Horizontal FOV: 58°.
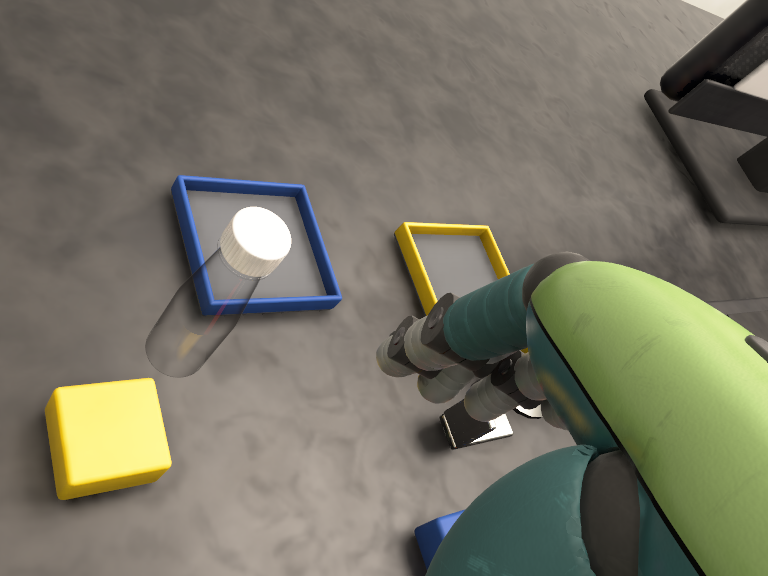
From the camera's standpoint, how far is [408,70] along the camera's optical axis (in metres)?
0.710

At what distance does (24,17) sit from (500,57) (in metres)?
0.531

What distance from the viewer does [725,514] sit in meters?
0.077

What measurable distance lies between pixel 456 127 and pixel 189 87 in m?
0.281

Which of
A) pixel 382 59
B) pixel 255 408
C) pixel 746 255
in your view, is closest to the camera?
pixel 255 408

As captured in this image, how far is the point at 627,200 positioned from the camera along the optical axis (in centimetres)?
82.5

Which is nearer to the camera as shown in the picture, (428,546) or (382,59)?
(428,546)

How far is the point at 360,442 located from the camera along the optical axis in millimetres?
453

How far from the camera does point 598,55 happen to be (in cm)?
100.2

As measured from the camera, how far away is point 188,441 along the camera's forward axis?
0.392 meters

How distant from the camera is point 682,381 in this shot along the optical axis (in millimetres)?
94

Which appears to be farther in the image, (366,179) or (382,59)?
(382,59)

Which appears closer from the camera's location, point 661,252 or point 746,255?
point 661,252

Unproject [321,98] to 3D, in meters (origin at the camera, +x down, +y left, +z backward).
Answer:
(-0.166, 0.055, -0.611)

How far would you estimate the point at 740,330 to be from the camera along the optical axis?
0.113 m

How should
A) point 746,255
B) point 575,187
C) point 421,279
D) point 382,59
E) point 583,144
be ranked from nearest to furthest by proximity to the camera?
point 421,279
point 382,59
point 575,187
point 583,144
point 746,255

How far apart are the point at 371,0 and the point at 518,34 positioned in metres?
0.241

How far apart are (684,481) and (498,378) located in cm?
13.5

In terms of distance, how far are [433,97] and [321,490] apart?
43.7cm

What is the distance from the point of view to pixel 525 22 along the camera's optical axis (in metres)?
0.923

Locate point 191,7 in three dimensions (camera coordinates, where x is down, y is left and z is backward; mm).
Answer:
(-232, 160, -579)

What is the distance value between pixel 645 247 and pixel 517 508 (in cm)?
75.1

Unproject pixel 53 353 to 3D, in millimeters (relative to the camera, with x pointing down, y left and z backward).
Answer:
(35, 178, -376)
